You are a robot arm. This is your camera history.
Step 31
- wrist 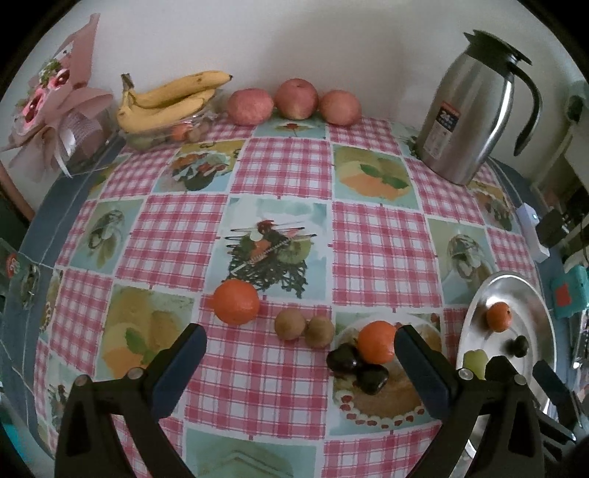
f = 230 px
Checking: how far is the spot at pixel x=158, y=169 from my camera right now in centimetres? Around 27.6 cm
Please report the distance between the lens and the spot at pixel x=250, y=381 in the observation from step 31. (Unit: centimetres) Around 16.6 cm
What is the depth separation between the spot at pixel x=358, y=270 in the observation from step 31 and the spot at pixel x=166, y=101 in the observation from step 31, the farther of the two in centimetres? Around 5.3 cm
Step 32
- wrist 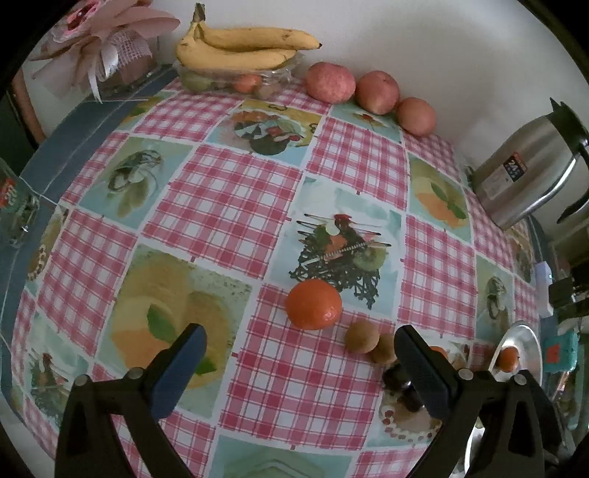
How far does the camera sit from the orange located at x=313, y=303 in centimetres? Around 14.4 cm
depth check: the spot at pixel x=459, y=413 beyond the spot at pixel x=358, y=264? No
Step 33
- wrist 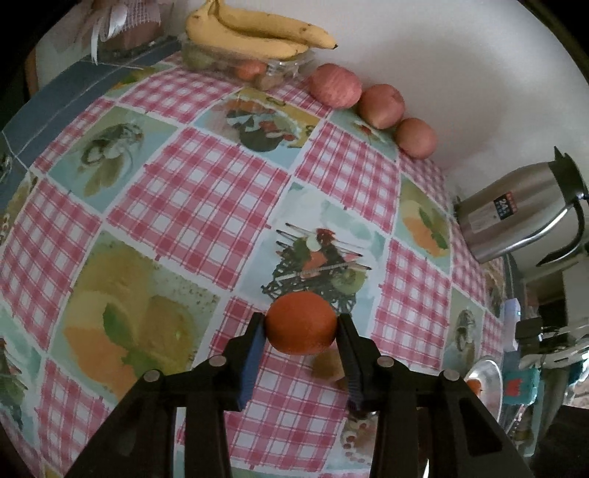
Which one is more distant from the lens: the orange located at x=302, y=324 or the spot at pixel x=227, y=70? The spot at pixel x=227, y=70
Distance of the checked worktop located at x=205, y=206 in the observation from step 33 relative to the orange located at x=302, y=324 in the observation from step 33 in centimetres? Around 12.0 cm
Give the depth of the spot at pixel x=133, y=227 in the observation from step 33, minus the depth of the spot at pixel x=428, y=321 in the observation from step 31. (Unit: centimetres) -5.5 cm
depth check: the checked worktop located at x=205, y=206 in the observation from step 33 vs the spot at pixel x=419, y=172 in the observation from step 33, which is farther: The spot at pixel x=419, y=172 in the observation from step 33
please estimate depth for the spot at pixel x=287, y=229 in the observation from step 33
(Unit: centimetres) Around 18.7 cm
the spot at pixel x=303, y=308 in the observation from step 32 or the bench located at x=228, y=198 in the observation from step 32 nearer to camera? The spot at pixel x=303, y=308 in the observation from step 32
